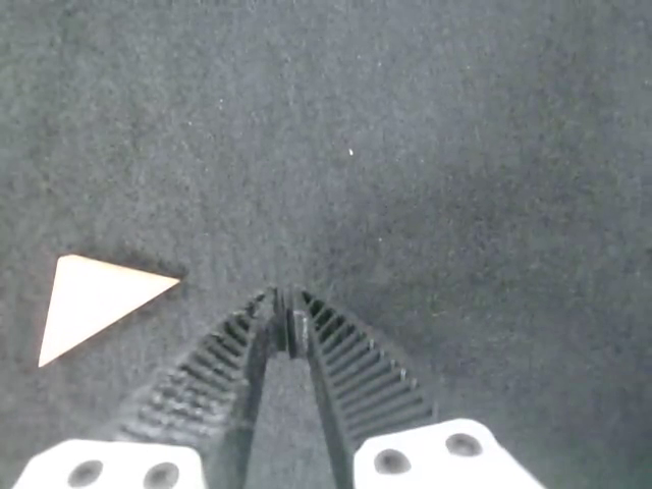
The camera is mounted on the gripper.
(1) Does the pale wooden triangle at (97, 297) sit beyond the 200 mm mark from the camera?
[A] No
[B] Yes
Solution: [A]
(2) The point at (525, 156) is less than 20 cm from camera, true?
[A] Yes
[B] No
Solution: [A]
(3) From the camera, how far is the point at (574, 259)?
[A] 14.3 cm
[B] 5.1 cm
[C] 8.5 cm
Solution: [A]
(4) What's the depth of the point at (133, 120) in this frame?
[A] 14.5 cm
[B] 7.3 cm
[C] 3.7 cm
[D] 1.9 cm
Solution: [A]
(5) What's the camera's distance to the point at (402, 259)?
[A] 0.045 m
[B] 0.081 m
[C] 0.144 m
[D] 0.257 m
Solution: [C]
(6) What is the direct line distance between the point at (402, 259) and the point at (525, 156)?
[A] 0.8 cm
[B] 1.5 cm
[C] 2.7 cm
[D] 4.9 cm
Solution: [D]
